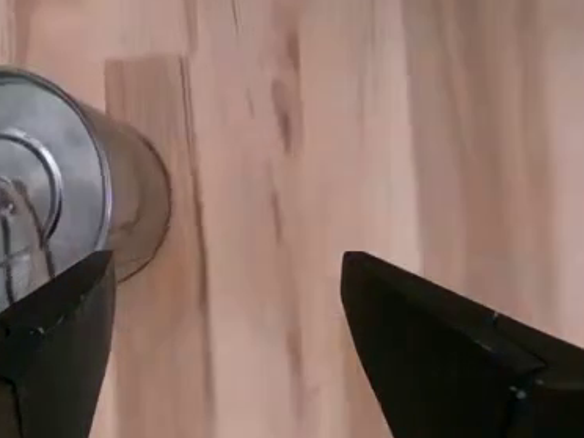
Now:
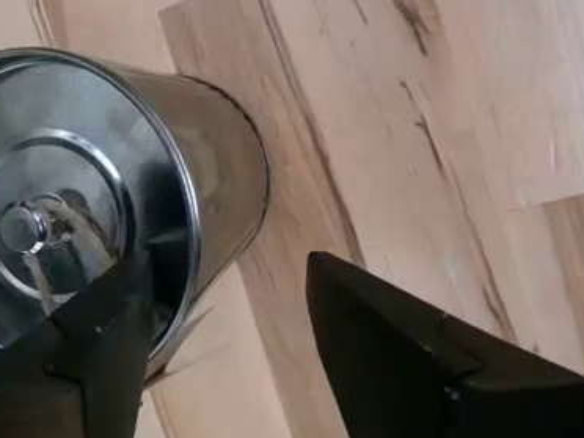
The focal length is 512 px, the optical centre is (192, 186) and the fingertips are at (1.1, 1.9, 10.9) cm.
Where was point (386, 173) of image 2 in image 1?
[240, 228]
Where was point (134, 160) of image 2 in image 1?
[74, 171]
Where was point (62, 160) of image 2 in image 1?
[19, 156]
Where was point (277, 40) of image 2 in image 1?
[187, 107]
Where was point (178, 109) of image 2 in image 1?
[117, 144]
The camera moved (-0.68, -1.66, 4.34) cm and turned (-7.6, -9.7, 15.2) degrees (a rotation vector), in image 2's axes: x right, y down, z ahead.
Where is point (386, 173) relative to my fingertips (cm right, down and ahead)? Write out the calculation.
Same point in image 1: (240, 228)
Lens distortion: small
With the camera's turn undone = (240, 228) rotated by (7.6, 9.7, -15.2) degrees = (329, 135)
Parallax in x = 329 - 386 = -57 px
Pixels from centre = 329 - 192 = 137 px
Depth = (focal length · move right - pixels from centre · move ahead) / parallax = (512 · (-0.68) - 137 · 4.34) / (-57) = (-348.16 - 594.58) / (-57) = -942.74 / (-57) = 16.5 cm
Right of the camera = (x - centre x) · depth / focal length = (386 - 192) · 16.5 / 512 = 6.3 cm
Down from the camera = (y - centre y) · depth / focal length = (173 - 186) · 16.5 / 512 = -0.4 cm
From the fingertips = (right, down, depth) - fingertips = (6.3, -0.4, 16.5) - (1.1, 1.9, 10.9) = (5.2, -2.3, 5.6) cm
Between the fingers? no
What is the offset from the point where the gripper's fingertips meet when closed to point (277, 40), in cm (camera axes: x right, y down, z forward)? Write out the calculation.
Same point in image 1: (187, 107)
Lens distortion: small
With the camera's turn undone = (187, 107) rotated by (7.6, 9.7, -15.2) degrees = (244, 28)
Parallax in x = 244 - 277 = -33 px
Pixels from centre = 244 - 192 = 52 px
Depth = (focal length · move right - pixels from centre · move ahead) / parallax = (512 · (-0.68) - 52 · 4.34) / (-33) = (-348.16 - 225.68) / (-33) = -573.84 / (-33) = 17.4 cm
Right of the camera = (x - centre x) · depth / focal length = (277 - 192) · 17.4 / 512 = 2.9 cm
Down from the camera = (y - centre y) · depth / focal length = (40 - 186) · 17.4 / 512 = -5.0 cm
From the fingertips = (right, down, depth) - fingertips = (2.9, -5.0, 17.4) - (1.1, 1.9, 10.9) = (1.8, -6.9, 6.5) cm
Between the fingers? no
